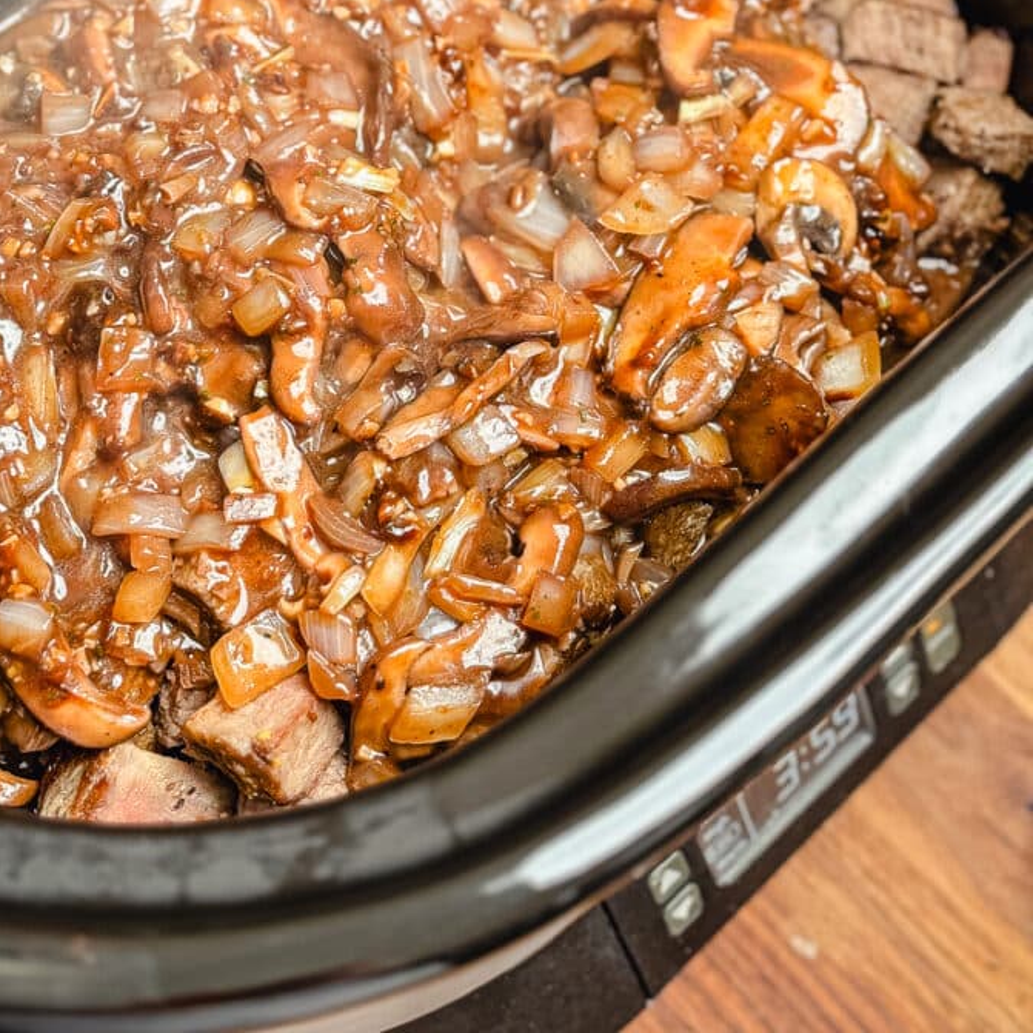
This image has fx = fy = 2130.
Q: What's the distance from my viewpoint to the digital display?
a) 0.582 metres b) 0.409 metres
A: b
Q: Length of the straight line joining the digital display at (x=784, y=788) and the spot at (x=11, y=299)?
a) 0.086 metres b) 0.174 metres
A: b
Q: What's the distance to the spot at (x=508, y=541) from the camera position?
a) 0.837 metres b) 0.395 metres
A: b
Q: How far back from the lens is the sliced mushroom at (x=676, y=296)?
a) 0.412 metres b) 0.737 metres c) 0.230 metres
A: a
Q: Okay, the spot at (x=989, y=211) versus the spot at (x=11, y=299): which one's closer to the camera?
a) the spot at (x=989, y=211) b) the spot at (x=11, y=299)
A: b
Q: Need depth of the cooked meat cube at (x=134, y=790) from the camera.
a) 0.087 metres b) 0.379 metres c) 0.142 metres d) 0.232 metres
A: b
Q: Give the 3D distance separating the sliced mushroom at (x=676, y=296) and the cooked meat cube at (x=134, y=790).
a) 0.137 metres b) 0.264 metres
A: a
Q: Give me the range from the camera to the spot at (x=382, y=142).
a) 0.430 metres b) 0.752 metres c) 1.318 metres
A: a
